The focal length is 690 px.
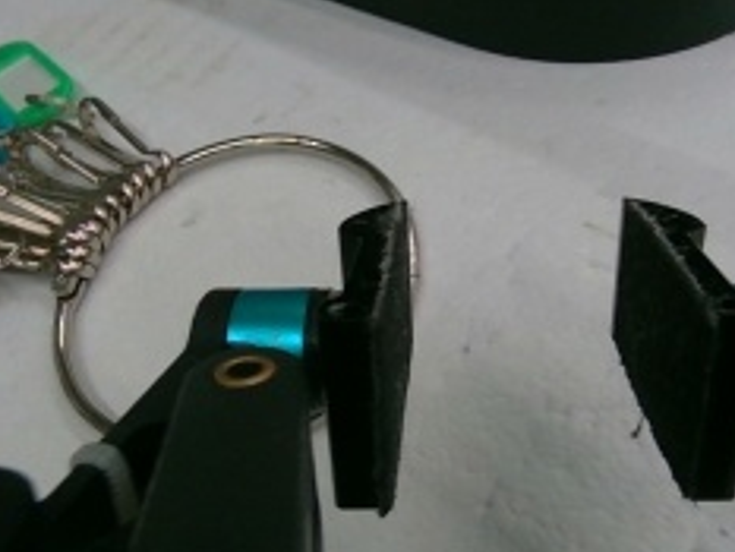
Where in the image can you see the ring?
(266, 146)

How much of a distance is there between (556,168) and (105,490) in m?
0.13

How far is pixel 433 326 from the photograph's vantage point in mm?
149

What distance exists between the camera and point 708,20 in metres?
0.18

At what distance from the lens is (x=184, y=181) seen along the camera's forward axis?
19.0 cm

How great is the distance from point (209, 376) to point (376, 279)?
0.078 ft

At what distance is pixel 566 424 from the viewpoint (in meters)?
0.13

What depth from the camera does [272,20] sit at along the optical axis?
226mm

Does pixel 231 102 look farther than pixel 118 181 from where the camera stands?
Yes

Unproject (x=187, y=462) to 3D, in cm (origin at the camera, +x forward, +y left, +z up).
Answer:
(6.4, 1.6, -1.7)

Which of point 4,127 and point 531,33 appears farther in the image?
point 4,127

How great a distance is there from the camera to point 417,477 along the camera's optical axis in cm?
13.1

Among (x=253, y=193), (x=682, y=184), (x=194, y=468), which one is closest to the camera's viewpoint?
(x=194, y=468)

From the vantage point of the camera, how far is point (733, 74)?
17.7 cm

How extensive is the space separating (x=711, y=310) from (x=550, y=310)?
7.2 cm

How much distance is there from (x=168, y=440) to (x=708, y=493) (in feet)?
0.21

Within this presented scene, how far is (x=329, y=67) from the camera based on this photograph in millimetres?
207

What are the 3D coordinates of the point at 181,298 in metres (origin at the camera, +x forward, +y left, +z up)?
(0.167, 0.043, -0.005)
